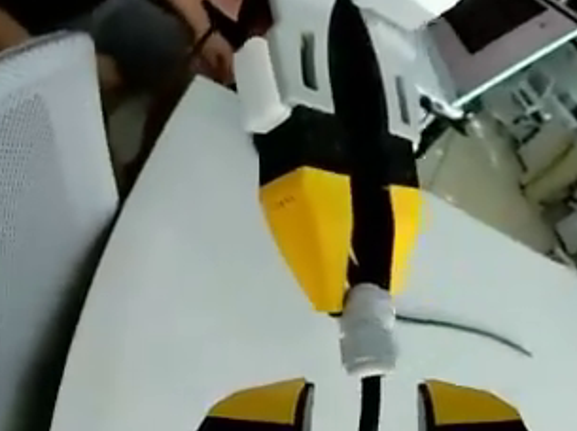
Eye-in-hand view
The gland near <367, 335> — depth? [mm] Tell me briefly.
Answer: In camera coordinates, the gland near <367, 335> has a depth of 125 mm.
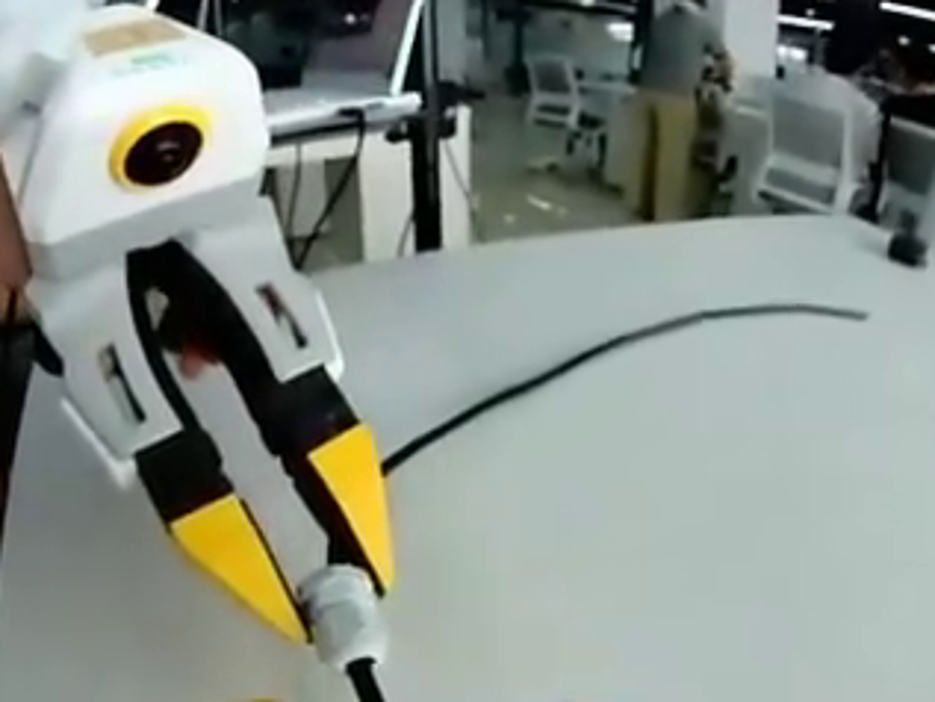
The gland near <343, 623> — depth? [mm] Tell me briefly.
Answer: In camera coordinates, the gland near <343, 623> has a depth of 162 mm.
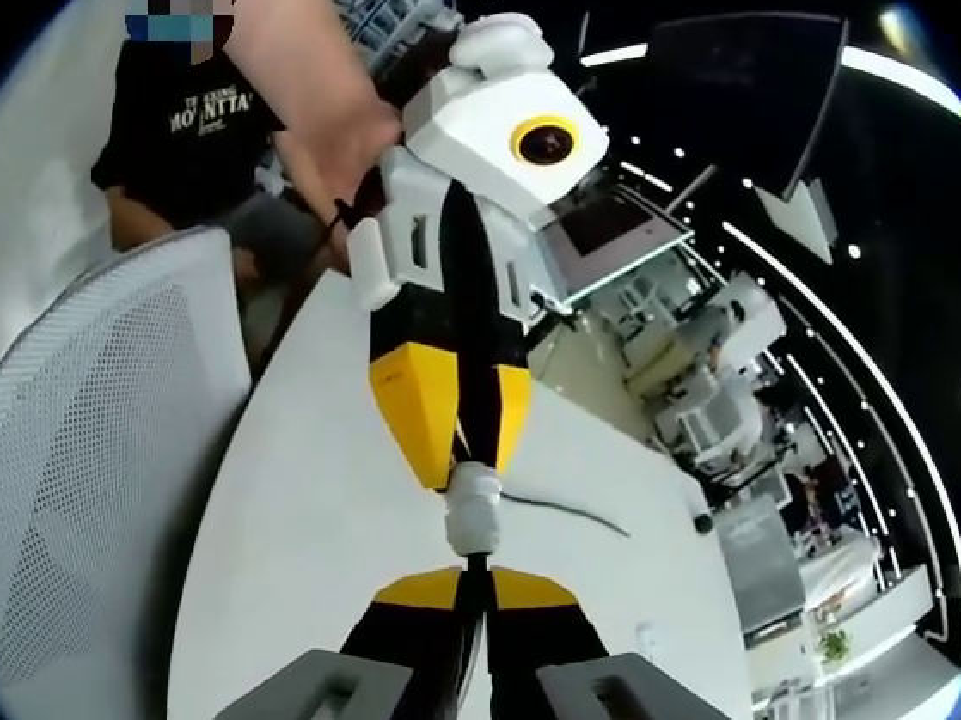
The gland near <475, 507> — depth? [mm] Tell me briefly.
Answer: In camera coordinates, the gland near <475, 507> has a depth of 116 mm.
